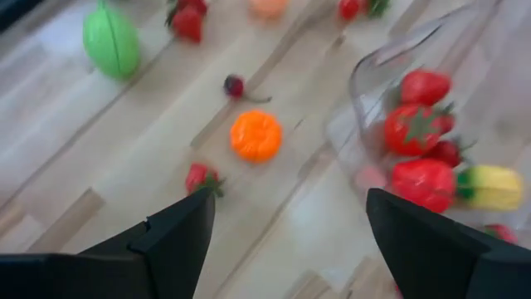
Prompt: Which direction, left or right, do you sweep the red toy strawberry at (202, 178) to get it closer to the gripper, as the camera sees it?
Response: right

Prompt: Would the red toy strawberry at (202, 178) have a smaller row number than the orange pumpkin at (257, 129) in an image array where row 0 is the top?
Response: no

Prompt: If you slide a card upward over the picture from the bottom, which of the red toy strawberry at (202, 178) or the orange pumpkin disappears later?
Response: the orange pumpkin

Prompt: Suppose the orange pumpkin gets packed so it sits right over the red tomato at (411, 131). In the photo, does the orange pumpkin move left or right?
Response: right

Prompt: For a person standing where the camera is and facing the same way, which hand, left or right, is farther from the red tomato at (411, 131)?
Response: left

